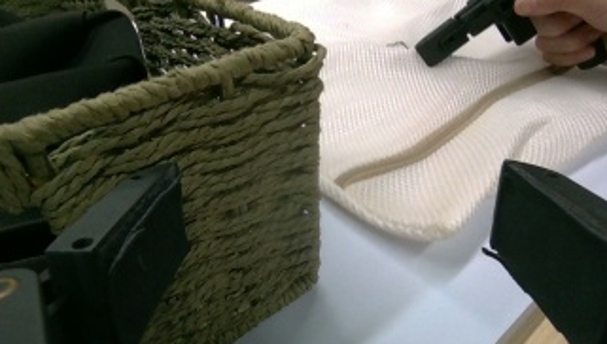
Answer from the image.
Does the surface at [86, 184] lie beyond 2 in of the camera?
Yep.
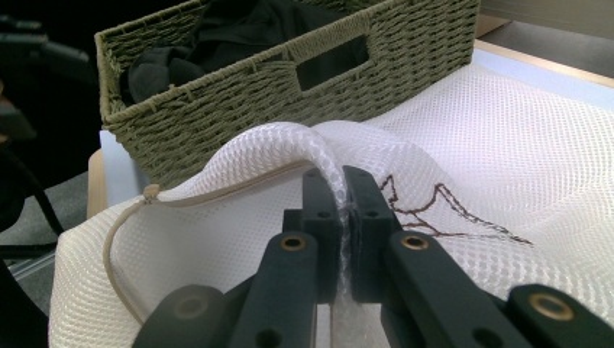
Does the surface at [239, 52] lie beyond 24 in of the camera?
Nope.
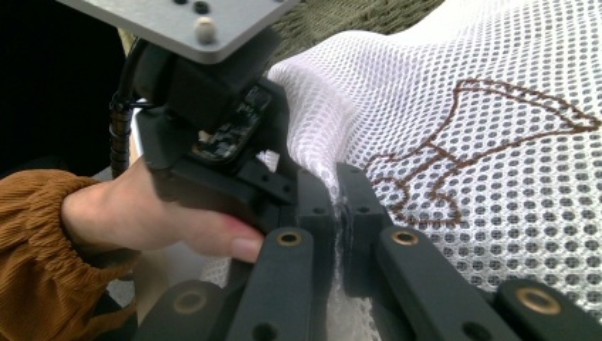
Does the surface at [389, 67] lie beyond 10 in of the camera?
Nope.
